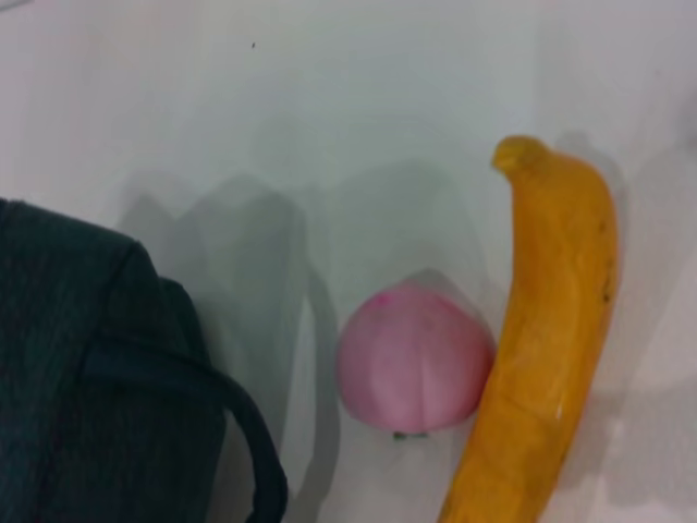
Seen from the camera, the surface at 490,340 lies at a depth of 29 cm.
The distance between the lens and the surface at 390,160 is 34 cm.
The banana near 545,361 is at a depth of 25 cm.
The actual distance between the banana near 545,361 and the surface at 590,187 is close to 7 cm.
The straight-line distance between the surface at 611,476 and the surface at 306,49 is 27 cm.
